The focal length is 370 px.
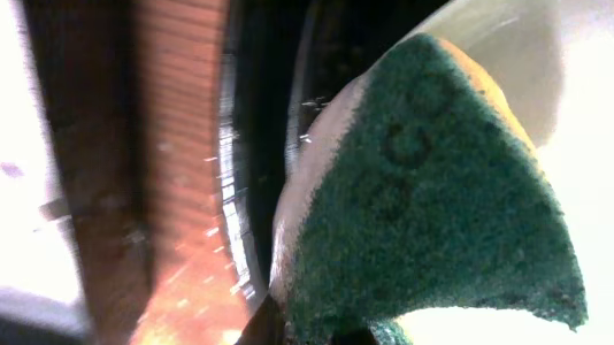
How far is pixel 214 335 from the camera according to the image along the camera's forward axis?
15.9cm

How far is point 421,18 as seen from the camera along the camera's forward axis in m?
0.088

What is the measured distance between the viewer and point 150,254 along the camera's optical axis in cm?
13.9

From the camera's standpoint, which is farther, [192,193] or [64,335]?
[64,335]

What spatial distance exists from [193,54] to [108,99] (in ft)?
0.088

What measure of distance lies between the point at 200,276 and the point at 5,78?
0.089 m

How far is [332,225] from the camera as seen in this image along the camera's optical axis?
74 mm

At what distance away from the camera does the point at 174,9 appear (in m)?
0.097

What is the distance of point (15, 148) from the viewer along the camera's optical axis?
0.119 m

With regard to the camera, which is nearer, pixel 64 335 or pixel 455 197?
pixel 455 197

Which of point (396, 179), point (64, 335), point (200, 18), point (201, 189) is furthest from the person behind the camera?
point (64, 335)

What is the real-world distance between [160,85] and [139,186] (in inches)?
1.46

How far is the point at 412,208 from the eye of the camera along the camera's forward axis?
7.3cm

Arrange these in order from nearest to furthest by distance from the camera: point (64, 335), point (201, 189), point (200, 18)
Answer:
point (200, 18) → point (201, 189) → point (64, 335)

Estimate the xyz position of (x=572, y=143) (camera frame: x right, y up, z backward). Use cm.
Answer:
(6.8, 0.8, -9.6)

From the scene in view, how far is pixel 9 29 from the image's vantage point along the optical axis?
100mm

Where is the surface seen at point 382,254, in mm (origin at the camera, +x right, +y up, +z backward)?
(15, -16, -73)

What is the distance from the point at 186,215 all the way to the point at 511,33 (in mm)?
109

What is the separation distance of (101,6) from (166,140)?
40mm

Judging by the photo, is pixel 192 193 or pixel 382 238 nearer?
pixel 382 238

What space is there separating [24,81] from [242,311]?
108 mm

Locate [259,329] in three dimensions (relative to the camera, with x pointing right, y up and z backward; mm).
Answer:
(-9, -29, -69)

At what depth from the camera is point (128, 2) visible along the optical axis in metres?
0.098
